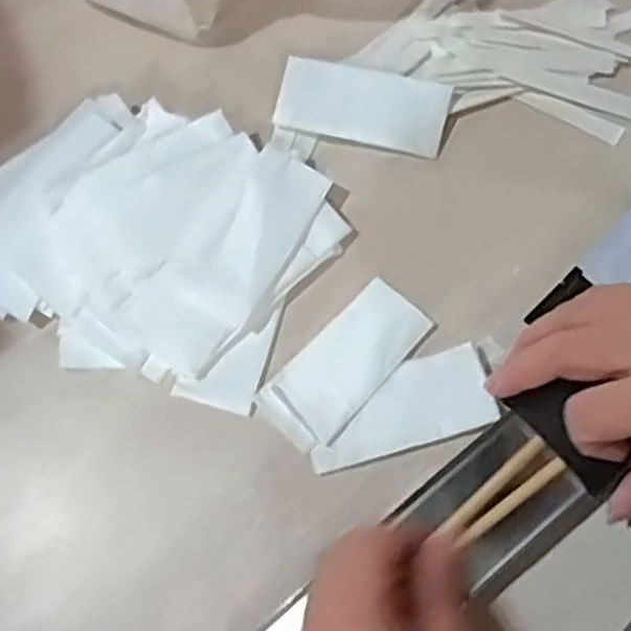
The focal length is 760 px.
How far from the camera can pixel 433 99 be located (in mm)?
437

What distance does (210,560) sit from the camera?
392 millimetres

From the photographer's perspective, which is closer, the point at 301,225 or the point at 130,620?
the point at 130,620

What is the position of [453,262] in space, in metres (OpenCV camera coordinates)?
(0.079, -0.030, 0.430)

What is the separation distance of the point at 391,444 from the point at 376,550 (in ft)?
0.259

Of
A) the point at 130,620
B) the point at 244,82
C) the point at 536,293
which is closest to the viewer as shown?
the point at 130,620

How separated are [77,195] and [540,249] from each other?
0.258 metres

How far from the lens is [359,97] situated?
1.446 ft

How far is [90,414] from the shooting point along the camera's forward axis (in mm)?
424

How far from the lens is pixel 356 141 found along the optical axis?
17.45 inches

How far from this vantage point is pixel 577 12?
44.9cm

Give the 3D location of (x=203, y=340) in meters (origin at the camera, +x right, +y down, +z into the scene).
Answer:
(-0.060, 0.013, 0.409)

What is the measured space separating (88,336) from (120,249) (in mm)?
51

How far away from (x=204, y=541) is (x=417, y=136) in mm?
254

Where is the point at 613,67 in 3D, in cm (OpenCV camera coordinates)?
(17.3, -14.4, 43.6)

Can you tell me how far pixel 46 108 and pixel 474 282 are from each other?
28.4cm

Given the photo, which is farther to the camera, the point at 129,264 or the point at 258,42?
the point at 258,42

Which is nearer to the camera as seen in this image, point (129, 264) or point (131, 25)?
point (129, 264)

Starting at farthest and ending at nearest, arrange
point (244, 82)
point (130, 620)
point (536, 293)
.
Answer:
point (244, 82) → point (536, 293) → point (130, 620)

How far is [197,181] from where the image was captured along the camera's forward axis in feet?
1.372

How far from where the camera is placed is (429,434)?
1.264 ft

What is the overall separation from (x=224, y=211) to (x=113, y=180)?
6.4 centimetres

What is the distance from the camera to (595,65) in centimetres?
43.6
